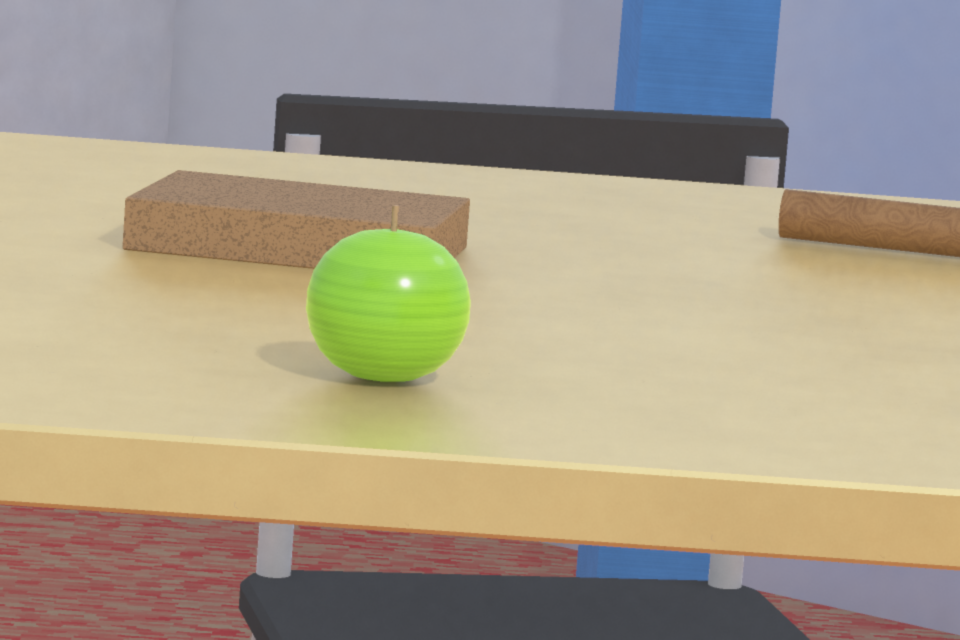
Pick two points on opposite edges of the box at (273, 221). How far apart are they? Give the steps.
Actual size ≈ 16.9 cm
Endpoints: (125, 207), (466, 240)
Apparent size = √((466 - 125)² + (240 - 207)²) = 343 px
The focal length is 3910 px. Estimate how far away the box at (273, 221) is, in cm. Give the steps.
Distance from the camera = focal length × actual size / apparent size = 3910 × 16.9 / 343 = 192.7 cm
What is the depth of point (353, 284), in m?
1.509
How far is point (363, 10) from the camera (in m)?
5.470
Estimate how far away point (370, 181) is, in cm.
209.4
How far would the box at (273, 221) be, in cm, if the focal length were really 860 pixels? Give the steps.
Distance from the camera = focal length × actual size / apparent size = 860 × 16.9 / 343 = 42.4 cm
